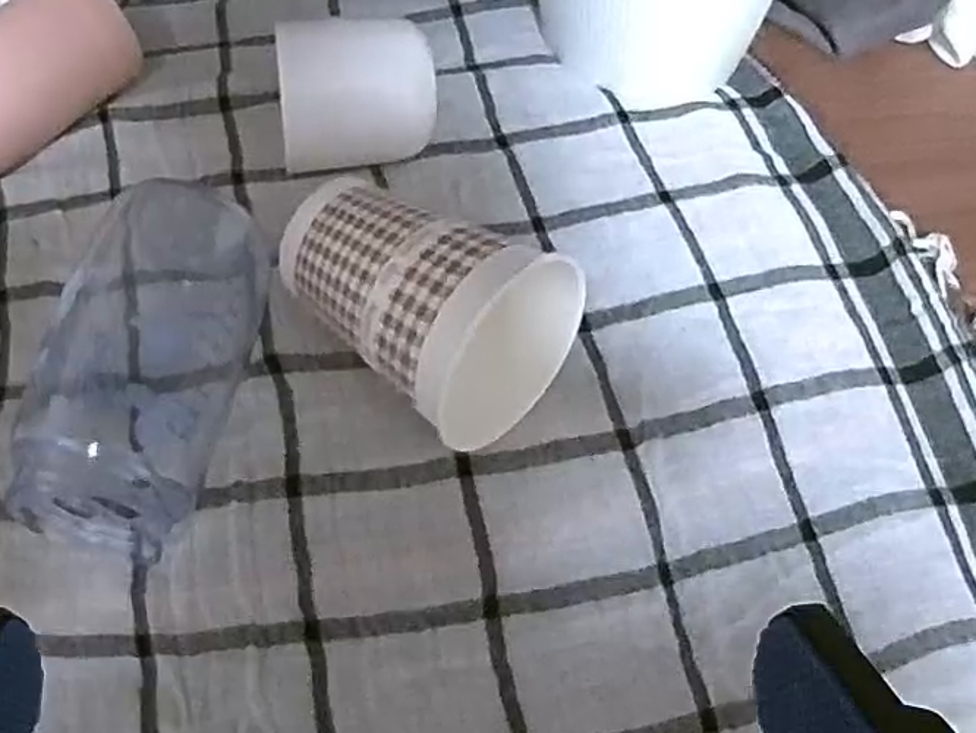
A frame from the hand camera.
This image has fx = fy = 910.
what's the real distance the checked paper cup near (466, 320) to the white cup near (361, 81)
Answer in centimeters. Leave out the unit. 13.7
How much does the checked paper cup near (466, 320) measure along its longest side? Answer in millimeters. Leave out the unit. 107
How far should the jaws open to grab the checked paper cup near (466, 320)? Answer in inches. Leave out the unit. 2.3
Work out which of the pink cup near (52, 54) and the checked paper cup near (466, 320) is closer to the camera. checked paper cup
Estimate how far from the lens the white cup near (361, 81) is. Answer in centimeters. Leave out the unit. 35.5
